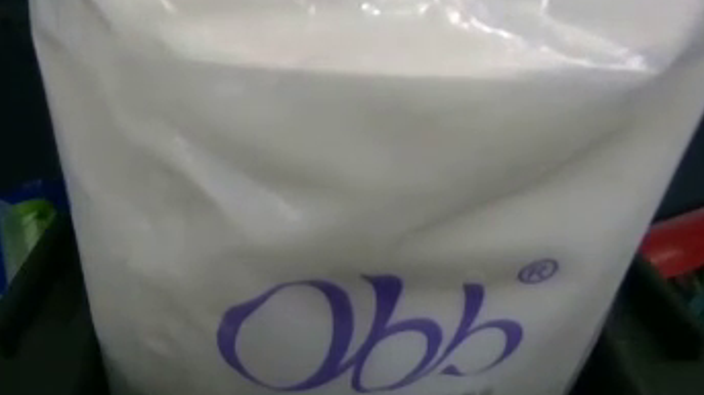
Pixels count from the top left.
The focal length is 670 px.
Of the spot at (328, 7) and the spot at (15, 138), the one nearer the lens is the spot at (328, 7).
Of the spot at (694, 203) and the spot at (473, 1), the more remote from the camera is the spot at (694, 203).
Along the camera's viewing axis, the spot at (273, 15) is 61 millimetres out.
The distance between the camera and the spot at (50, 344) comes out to 88 millimetres.
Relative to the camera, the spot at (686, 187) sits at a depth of 470 millimetres.
